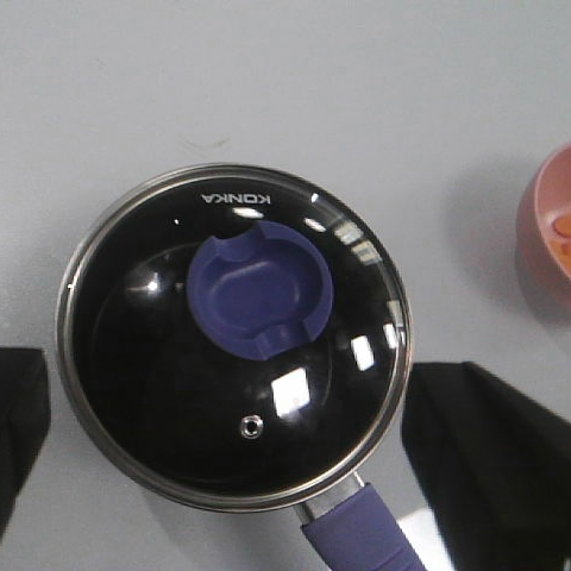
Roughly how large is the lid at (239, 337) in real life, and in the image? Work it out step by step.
True size ≈ 16.8 cm
Edge pixels: (58, 337), (408, 337)
Apparent size = 408 - 58 = 350 px
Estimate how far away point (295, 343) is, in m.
0.235
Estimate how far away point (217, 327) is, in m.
0.231
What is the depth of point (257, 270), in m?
0.244
